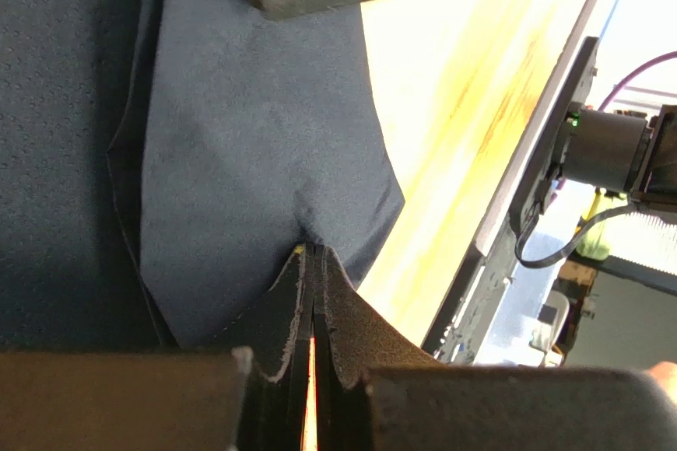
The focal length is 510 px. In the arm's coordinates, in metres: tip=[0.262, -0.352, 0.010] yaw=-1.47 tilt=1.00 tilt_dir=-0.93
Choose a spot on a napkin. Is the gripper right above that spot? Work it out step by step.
Napkin: at (254, 120)
Going straight down, the gripper lands at: (299, 253)
Offset right in the image ≈ -0.022 m
Offset up in the image ≈ 0.047 m
Image right, in the arm's axes = (cos(yaw), sin(yaw)) = (cos(-1.47), sin(-1.47)) = (0.101, -0.995)
Image up, in the arm's axes = (-sin(yaw), cos(yaw)) = (0.995, 0.101)
Move = offset right × image right + offset up × image up = -0.022 × (0.101, -0.995) + 0.047 × (0.995, 0.101) = (0.045, 0.027) m
Goal = tip + move = (0.262, -0.352) + (0.045, 0.027) = (0.307, -0.325) m
Distance to move = √(0.045² + 0.027²) = 0.052 m
Lined up (within 0.02 m)? 0.052 ≥ 0.02, so no
